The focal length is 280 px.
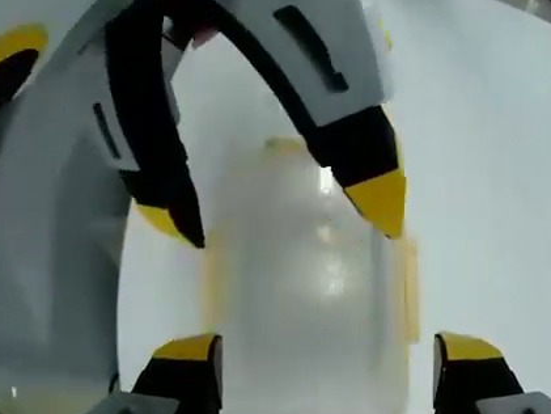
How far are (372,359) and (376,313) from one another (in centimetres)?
3.8

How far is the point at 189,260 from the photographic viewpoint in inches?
9.12

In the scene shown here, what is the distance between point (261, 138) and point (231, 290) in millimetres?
143

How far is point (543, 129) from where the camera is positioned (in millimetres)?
219

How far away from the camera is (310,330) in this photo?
0.197 metres

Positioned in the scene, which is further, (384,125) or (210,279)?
(210,279)

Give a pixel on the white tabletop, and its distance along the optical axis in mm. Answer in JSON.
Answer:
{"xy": [530, 212], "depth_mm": 192}

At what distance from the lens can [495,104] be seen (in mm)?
241

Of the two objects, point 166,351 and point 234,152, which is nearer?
point 166,351

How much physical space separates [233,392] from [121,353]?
0.118 meters

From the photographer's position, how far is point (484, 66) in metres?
0.265

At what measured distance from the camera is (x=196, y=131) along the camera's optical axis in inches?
11.00

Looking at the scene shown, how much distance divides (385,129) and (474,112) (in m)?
0.279

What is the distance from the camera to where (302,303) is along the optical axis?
20.5cm

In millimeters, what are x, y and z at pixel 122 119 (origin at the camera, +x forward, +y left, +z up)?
(86, 57, 30)

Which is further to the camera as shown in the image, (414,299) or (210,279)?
(210,279)

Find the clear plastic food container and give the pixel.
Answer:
(308, 316)

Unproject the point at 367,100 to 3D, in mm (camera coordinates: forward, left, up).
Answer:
(58, -20, 25)

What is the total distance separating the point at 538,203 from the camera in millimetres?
192
